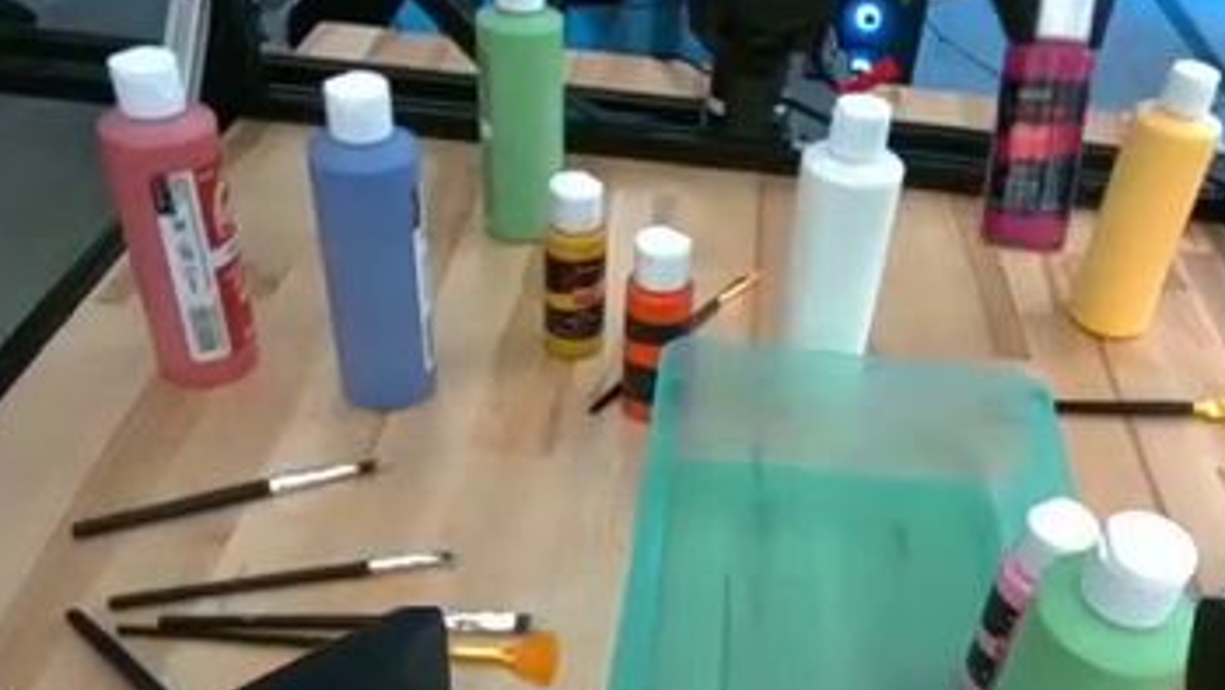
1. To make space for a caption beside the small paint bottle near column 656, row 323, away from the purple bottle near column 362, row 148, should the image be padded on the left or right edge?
Right
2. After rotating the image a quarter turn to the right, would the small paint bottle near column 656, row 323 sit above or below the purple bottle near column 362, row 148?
Below
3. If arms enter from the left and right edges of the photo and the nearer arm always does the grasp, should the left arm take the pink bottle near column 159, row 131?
Yes
